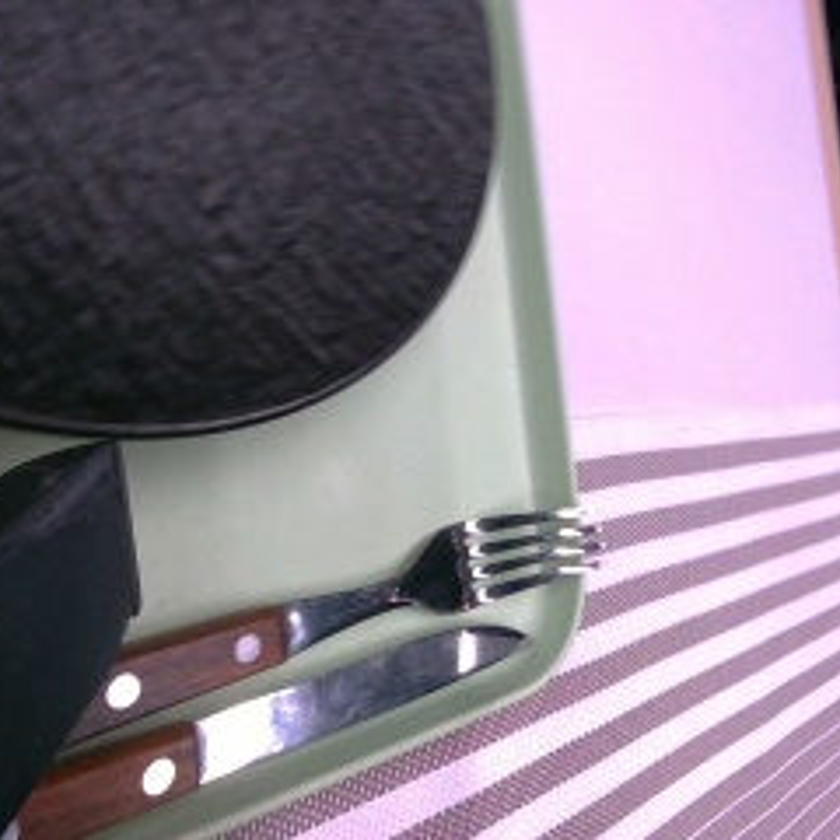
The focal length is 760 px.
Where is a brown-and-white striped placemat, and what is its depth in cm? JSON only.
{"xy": [708, 726], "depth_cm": 30.3}
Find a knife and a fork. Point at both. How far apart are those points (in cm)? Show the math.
Knife: pixel (110, 782), depth ~ 14.0 cm
Fork: pixel (495, 554), depth ~ 22.3 cm
Difference in the image plane ~ 8.2 cm
Depth difference = 22.3 - 14.0 = 8.3 cm
Total distance = sqrt(difference in the image plane**2 + depth difference**2) = sqrt(8.2**2 + 8.3**2) = 11.7 cm
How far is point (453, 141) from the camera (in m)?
0.204
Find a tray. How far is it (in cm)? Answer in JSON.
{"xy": [292, 505], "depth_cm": 18.3}
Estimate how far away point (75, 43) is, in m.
0.146
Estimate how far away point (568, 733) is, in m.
0.245
